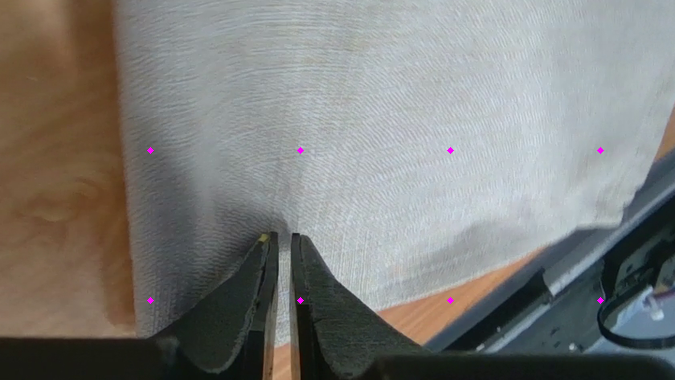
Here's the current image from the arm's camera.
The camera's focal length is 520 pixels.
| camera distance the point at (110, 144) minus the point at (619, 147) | -0.14 meters |
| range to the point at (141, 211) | 0.12 meters |
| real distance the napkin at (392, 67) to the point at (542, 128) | 0.09 meters |
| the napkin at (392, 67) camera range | 0.15 meters |
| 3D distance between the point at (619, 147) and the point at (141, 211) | 0.22 meters |
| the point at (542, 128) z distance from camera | 0.20 meters |
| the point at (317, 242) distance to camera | 0.16 meters |
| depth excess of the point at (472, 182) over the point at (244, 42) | 0.08 meters |
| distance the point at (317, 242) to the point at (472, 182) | 0.07 meters |
